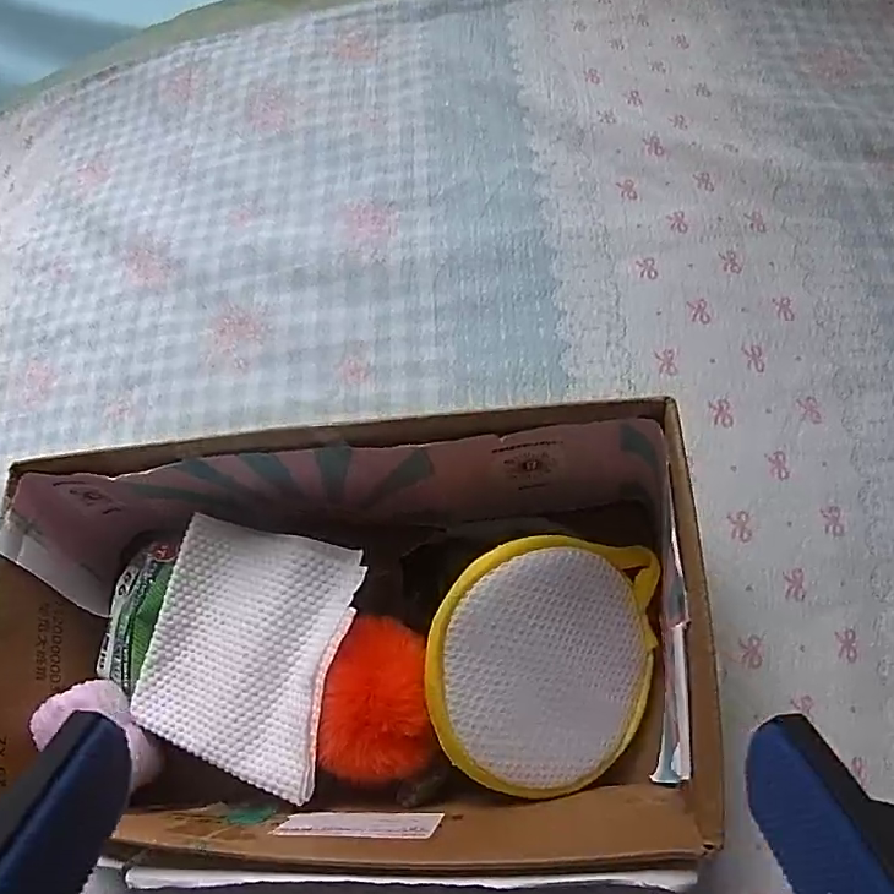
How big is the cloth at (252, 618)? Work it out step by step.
Physical size ≈ 10.5 cm
Opposite edges: (217, 765), (274, 533)
Apparent size = √((274 - 217)² + (765 - 533)²) = 239 px
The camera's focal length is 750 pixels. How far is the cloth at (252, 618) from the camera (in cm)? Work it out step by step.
Depth = focal length · physical size / apparent size = 750 · 10.5 / 239 = 32.9 cm
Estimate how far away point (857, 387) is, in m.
0.333
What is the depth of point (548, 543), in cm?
29.8
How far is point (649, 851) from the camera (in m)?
0.214
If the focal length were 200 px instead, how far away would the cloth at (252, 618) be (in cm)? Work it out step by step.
Depth = focal length · physical size / apparent size = 200 · 10.5 / 239 = 8.8 cm
